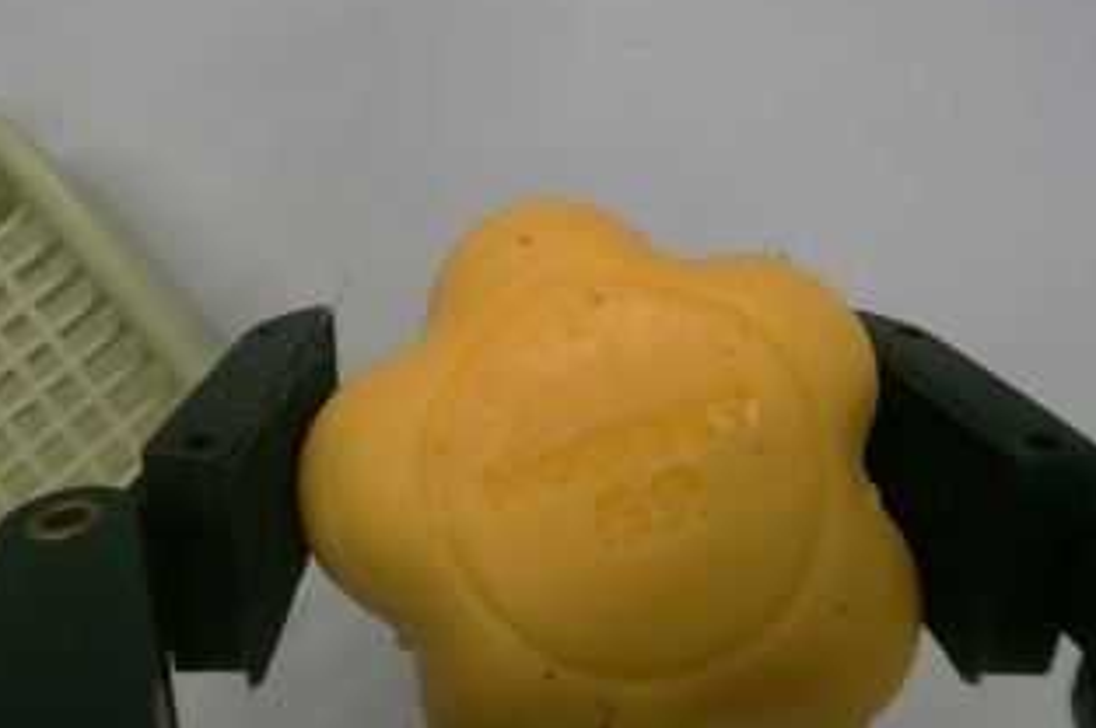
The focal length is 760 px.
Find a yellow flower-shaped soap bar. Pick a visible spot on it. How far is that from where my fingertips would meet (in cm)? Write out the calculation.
Where the fingertips would meet: at (566, 358), depth ≈ 11.2 cm
Yellow flower-shaped soap bar: at (593, 509), depth ≈ 6.7 cm
Ahead = object depth − fingertip depth = 6.7 − 11.2 = -4.5 cm
Right of the fingertips ≈ -0.2 cm
Down from the fingertips ≈ 1.1 cm
Total distance = √(ahead² + right² + down²) = √((-4.5)² + (-0.2)² + 1.1²) = 4.6 cm
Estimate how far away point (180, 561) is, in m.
0.067
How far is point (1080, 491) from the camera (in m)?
0.064
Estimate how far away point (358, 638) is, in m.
0.159
